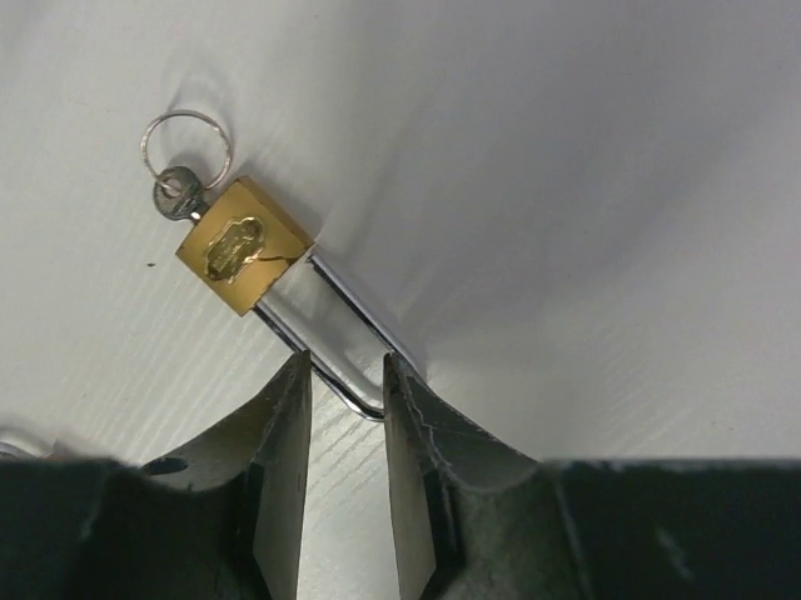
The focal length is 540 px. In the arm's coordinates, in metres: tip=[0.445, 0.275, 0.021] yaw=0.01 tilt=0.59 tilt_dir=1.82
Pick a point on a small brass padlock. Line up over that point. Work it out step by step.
Small brass padlock: pixel (245, 243)
Where the gripper would land: (351, 347)
Error right in the picture ≈ -0.027 m
Error up in the picture ≈ 0.033 m
Picture right, in the arm's axes = (cos(yaw), sin(yaw)) = (cos(0.01), sin(0.01)) = (1.000, 0.010)
Picture up, in the arm's axes = (-sin(yaw), cos(yaw)) = (-0.010, 1.000)
Move = error right × picture right + error up × picture up = -0.027 × (1.000, 0.010) + 0.033 × (-0.010, 1.000) = (-0.027, 0.033) m
Goal = tip + move = (0.445, 0.275) + (-0.027, 0.033) = (0.418, 0.308) m
Length of the move = √((-0.027)² + 0.033²) = 0.043 m
Lined up before the move (within 0.02 m)? 0.043 ≥ 0.02, so no
